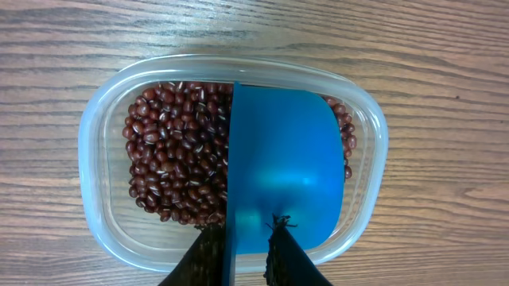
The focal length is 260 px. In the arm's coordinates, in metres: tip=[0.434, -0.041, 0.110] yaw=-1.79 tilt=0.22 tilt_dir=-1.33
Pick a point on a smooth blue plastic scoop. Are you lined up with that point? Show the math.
Smooth blue plastic scoop: pixel (282, 159)
Spot straight below the gripper: (251, 233)
Gap right in the image ≈ 0.014 m
Gap up in the image ≈ 0.025 m
Image right, in the arm's axes = (cos(yaw), sin(yaw)) = (cos(-1.79), sin(-1.79)) = (-0.217, -0.976)
Image up, in the arm's axes = (-sin(yaw), cos(yaw)) = (0.976, -0.217)
Move = gap right × image right + gap up × image up = 0.014 × (-0.217, -0.976) + 0.025 × (0.976, -0.217) = (0.021, -0.019) m
Target = tip + move = (0.434, -0.041) + (0.021, -0.019) = (0.455, -0.060) m
Distance to move = √(0.021² + (-0.019)²) = 0.028 m
Lined up (within 0.02 m)? 0.028 ≥ 0.02, so no
